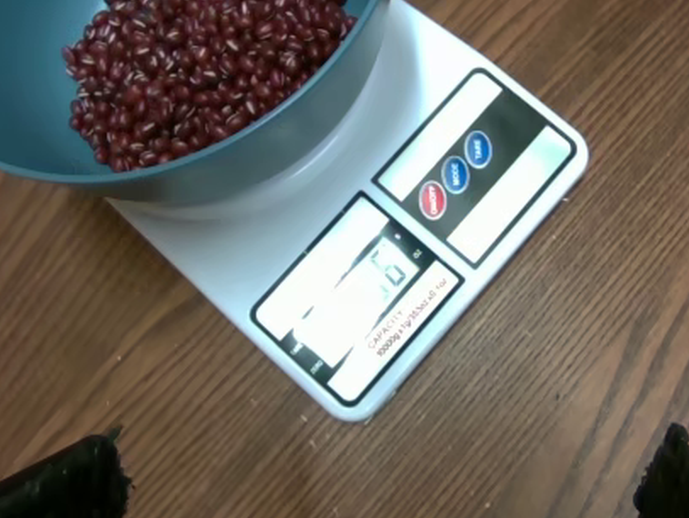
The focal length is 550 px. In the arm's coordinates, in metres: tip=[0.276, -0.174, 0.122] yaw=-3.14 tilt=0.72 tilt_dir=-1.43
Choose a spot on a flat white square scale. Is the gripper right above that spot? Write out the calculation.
Flat white square scale: pixel (357, 313)
Going straight down, the gripper lands at: (428, 440)
Offset right in the image ~ -0.026 m
Offset up in the image ~ 0.048 m
Image right, in the arm's axes = (cos(yaw), sin(yaw)) = (cos(-3.14), sin(-3.14)) = (-1.000, -0.002)
Image up, in the arm's axes = (-sin(yaw), cos(yaw)) = (0.002, -1.000)
Move = offset right * image right + offset up * image up = -0.026 * (-1.000, -0.002) + 0.048 * (0.002, -1.000) = (0.026, -0.048) m
Target = tip + move = (0.276, -0.174) + (0.026, -0.048) = (0.302, -0.222) m
Length of the move = sqrt(0.026**2 + (-0.048)**2) = 0.055 m
Lined up (within 0.02 m)? 0.055 >= 0.02, so no
